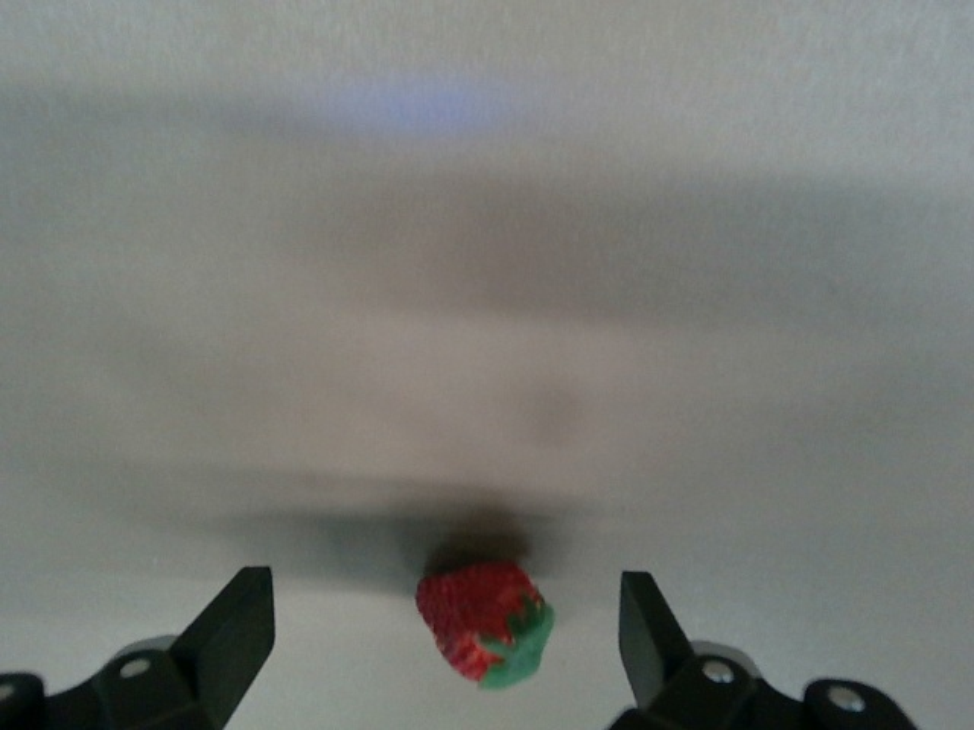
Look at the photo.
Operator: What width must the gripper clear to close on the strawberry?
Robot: approx. 30 mm
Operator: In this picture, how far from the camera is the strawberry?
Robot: approx. 150 mm
